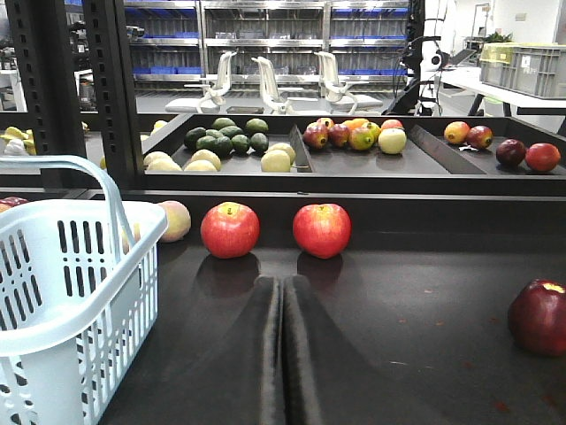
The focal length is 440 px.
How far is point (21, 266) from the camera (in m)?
0.537
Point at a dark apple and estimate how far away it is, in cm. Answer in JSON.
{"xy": [539, 316], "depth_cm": 48.7}
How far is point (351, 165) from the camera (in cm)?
122.9
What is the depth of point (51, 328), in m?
0.317
